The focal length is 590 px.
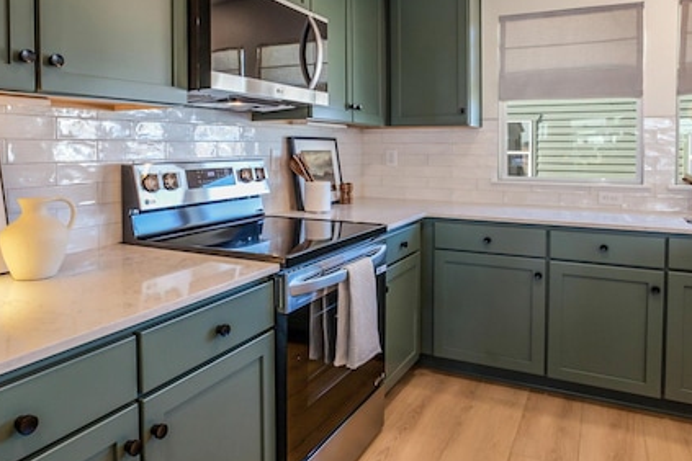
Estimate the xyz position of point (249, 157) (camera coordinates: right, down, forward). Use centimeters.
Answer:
(-45, -34, 271)

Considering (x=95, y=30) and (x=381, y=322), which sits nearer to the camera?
(x=95, y=30)

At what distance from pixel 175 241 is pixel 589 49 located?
252 centimetres

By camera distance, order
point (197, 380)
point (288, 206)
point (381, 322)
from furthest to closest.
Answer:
1. point (288, 206)
2. point (381, 322)
3. point (197, 380)

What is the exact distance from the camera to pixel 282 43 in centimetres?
221

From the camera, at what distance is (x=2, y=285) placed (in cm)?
146

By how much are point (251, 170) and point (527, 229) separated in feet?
4.47

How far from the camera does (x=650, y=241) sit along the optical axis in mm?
2669

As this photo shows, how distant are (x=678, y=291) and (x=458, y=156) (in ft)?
4.78

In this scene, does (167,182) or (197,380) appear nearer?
(197,380)

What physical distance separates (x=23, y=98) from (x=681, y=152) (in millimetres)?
3075

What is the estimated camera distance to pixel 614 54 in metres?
3.26

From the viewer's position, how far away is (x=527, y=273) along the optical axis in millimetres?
2925

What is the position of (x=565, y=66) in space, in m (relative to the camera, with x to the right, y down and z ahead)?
(1.22, -0.92, 3.38)

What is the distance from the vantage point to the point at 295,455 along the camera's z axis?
182 cm

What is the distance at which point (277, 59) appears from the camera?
220 centimetres

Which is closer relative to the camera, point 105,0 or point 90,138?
point 105,0

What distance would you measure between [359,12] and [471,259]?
1.41 m

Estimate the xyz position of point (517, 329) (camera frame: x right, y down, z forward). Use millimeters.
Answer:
(853, 495, 2976)

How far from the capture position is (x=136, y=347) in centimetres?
123

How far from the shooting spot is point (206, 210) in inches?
92.1

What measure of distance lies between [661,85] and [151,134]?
2.60 meters

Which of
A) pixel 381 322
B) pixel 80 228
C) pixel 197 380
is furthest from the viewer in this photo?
pixel 381 322
